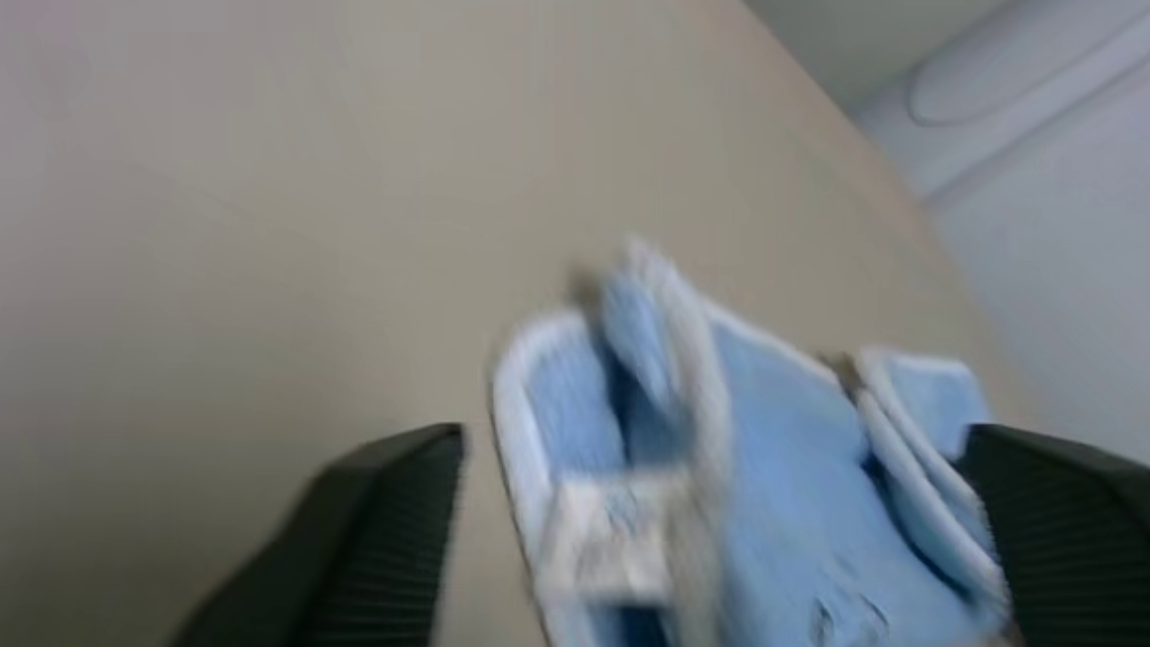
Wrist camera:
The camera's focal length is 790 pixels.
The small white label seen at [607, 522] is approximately 2.3 cm in width.
